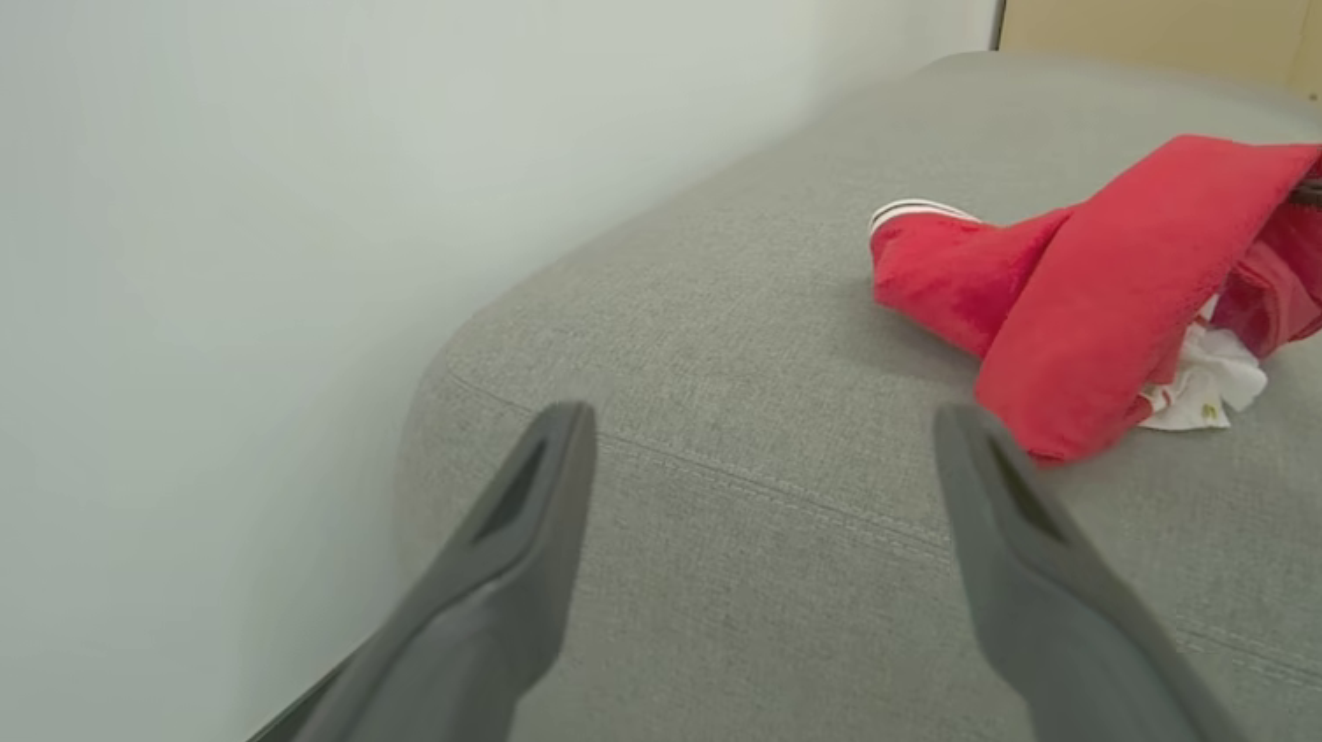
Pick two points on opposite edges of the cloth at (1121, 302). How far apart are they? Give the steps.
True span ≈ 9.5 cm
Opposite edges: (1095, 193), (1149, 418)
Apparent span = √((1149 - 1095)² + (418 - 193)²) = 231 px
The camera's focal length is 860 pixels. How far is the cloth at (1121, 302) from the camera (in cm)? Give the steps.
Depth = focal length × true span / apparent span = 860 × 9.5 / 231 = 35.4 cm
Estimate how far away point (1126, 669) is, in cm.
6.8
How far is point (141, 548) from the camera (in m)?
0.433
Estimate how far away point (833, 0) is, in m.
0.995
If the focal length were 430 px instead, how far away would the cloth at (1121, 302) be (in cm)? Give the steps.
Depth = focal length × true span / apparent span = 430 × 9.5 / 231 = 17.7 cm
